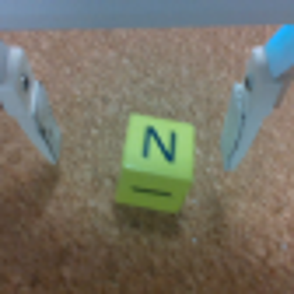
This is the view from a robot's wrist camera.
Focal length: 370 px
length the yellow block please Answer: 4.7 cm
The yellow block — how wide is it in reality? Answer: 3.0 cm
What's the depth to the brown cork tabletop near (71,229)? Answer: 18.2 cm
Where along the depth axis is the yellow block, counting from the camera? Answer: 16.6 cm
